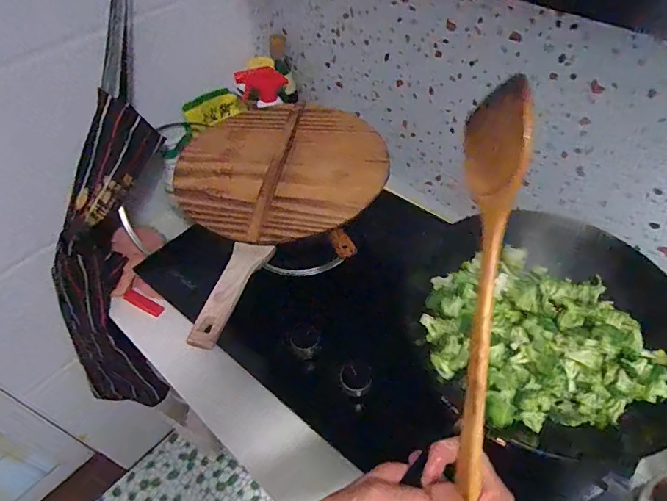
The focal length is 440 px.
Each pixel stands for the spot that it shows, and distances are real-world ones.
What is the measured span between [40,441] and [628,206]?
5.104 ft

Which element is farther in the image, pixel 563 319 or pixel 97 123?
pixel 97 123

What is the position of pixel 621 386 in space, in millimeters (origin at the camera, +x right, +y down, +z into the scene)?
(292, 138, 443)

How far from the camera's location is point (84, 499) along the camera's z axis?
141.8 cm

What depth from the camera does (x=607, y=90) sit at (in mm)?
588

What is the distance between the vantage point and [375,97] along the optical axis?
904mm

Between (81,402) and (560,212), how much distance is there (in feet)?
4.420

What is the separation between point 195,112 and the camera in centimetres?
91.5

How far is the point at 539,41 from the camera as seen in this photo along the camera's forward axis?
0.615m

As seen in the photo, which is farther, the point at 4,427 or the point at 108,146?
the point at 4,427

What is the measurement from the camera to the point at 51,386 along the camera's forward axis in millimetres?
1183

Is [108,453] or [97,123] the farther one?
[108,453]

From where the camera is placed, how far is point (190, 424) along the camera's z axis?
1527 millimetres

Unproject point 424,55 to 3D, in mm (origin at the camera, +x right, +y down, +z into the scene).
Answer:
(156, -335, 767)

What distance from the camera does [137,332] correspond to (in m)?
0.862

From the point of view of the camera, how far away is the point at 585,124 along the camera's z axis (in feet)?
2.067

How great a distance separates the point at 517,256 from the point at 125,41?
0.708 meters

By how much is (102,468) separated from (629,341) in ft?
5.239

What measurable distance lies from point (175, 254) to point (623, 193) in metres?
0.765

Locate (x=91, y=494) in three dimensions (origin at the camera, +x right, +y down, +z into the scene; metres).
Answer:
(-0.787, 0.795, 1.422)

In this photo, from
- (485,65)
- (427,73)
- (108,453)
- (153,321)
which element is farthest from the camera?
(108,453)

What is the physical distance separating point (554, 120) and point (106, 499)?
5.400ft

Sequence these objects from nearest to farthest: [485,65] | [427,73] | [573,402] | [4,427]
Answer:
[573,402]
[485,65]
[427,73]
[4,427]
